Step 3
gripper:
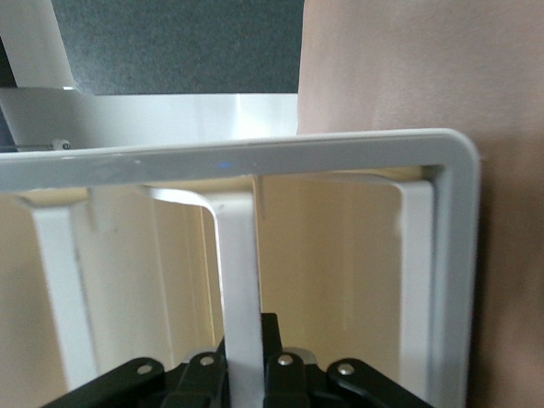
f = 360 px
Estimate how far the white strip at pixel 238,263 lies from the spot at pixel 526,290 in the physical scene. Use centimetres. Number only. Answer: 9.7
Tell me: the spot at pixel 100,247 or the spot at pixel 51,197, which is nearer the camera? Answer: spot at pixel 51,197
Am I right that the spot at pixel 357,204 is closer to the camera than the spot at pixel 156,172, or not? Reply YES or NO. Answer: NO
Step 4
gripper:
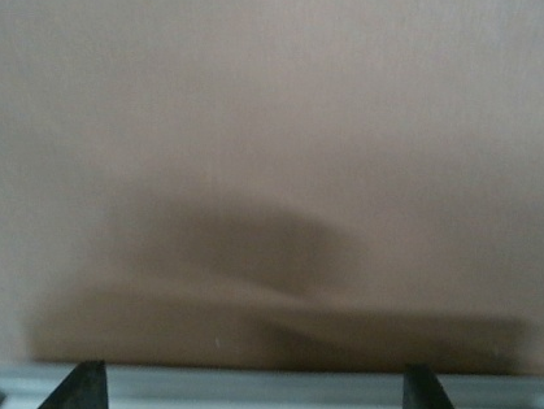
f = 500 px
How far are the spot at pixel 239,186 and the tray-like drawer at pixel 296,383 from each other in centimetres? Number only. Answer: 9.1
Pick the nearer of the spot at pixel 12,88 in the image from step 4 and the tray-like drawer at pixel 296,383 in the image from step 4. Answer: spot at pixel 12,88 in the image from step 4
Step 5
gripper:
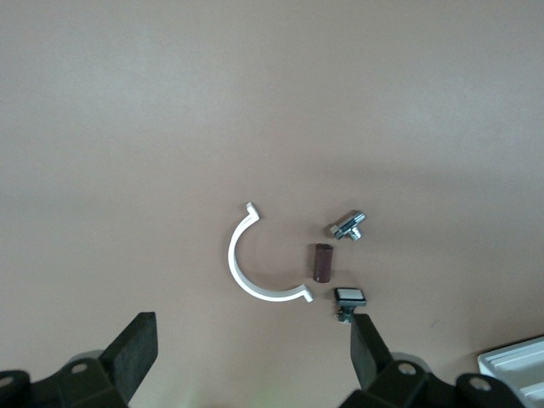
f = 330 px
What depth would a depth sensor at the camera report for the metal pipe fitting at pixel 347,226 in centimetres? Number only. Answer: 53.9
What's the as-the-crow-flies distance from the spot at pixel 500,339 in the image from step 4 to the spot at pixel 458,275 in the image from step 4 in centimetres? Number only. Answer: 4.0
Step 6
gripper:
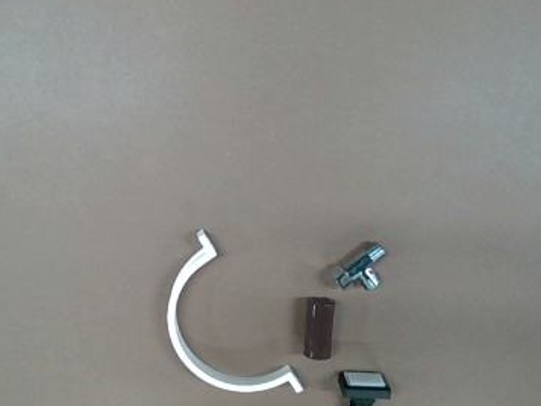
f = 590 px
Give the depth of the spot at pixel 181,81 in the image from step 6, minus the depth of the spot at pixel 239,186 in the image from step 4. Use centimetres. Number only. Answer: 39.1
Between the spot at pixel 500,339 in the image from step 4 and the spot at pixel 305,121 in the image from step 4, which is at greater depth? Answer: spot at pixel 500,339 in the image from step 4
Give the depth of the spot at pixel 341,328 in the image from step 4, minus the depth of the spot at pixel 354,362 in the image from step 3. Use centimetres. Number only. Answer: 10.5
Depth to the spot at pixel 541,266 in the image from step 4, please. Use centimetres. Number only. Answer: 20.4
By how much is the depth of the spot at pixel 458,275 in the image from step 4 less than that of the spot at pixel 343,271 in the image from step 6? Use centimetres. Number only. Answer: 40.0
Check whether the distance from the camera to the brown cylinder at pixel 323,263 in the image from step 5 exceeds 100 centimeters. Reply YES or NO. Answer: NO
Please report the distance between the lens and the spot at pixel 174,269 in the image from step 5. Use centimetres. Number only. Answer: 56.6
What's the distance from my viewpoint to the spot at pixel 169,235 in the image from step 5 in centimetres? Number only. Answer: 55.0
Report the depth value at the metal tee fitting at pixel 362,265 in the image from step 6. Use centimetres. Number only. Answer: 60.8
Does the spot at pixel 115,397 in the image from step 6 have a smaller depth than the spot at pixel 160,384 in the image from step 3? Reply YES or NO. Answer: NO
